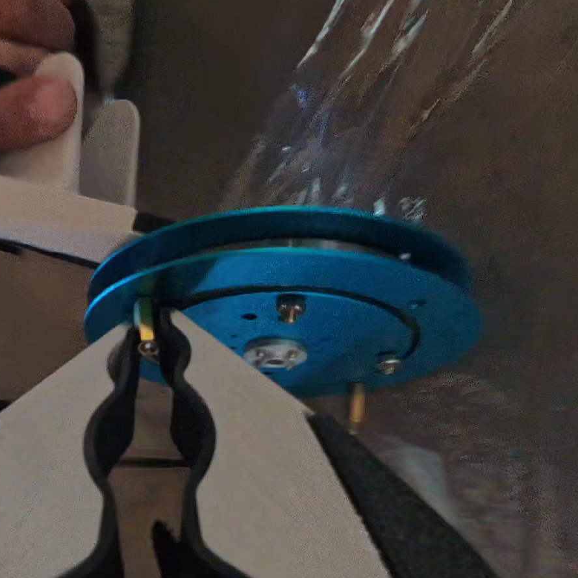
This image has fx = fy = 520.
Going straight from the short brass post at (145,321) to the surface at (573,455) covers 129 mm.
Weighing the blue discs at (282,301) against the plastic sheet at (478,86) for camera distance, the nearer is the blue discs.
The z-distance from the camera to the short brass post at (145,321) is 130 mm.
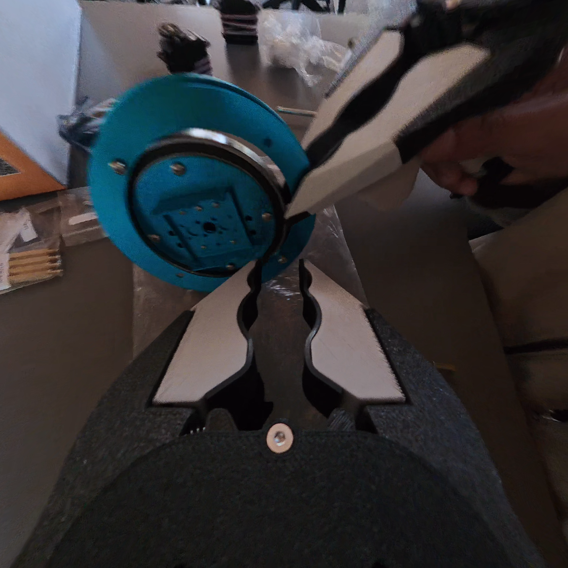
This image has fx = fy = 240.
Going straight from the blue round plate assembly at (199,199) to the surface at (110,7) covers 445 mm.
Weighing the surface at (172,111) against the blue round plate assembly at (199,199) for camera distance, the nearer is the surface at (172,111).
The z-distance from the camera to the surface at (357,350) is 77 mm.
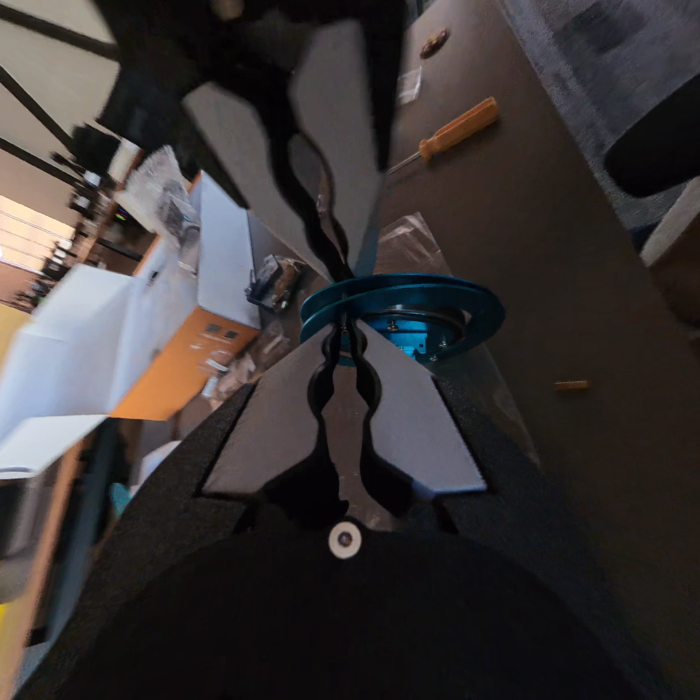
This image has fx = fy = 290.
Going straight from the blue disc assembly at (483,316) to the surface at (209,525) covers 148 mm.
Weighing the loose brass standoff at (571,385) against the orange-handled screwdriver at (458,128) for camera distance, the nearer is the loose brass standoff.
The z-distance from the camera to the dark table at (530,265) is 203 mm.
